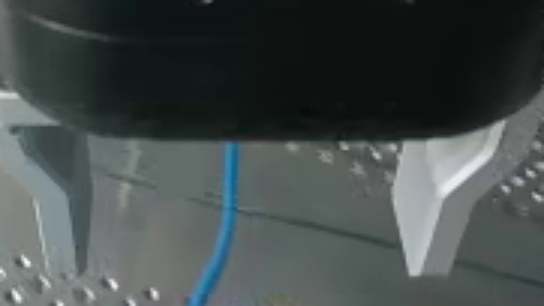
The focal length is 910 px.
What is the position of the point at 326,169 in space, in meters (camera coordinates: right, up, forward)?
(0.030, -0.009, 0.521)

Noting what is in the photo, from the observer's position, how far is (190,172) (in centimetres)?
48.3

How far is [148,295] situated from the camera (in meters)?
0.416

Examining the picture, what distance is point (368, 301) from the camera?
45.6 centimetres

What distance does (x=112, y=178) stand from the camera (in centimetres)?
45.9

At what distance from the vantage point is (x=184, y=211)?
46.0 centimetres

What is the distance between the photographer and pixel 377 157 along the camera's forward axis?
54.3 cm

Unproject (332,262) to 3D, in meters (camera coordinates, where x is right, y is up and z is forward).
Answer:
(0.030, -0.056, 0.468)

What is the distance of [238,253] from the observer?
1.480 ft

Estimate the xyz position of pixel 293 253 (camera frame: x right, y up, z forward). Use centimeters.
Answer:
(1.1, -5.1, 46.3)

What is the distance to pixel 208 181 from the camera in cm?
48.2

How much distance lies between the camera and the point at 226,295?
0.429 m
